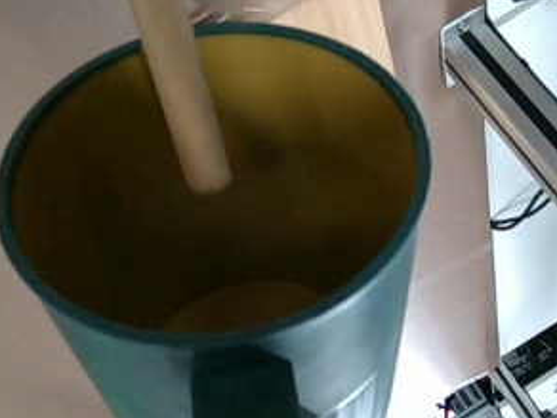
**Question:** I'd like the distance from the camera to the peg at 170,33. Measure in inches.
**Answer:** 5.3 inches

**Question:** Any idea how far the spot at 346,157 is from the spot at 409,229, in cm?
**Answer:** 4.1 centimeters

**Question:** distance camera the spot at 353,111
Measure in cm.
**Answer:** 15.4 centimeters

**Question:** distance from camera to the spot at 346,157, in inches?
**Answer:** 6.4 inches

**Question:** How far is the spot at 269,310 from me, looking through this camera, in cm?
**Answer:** 20.6 centimeters

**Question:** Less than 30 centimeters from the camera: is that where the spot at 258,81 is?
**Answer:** yep

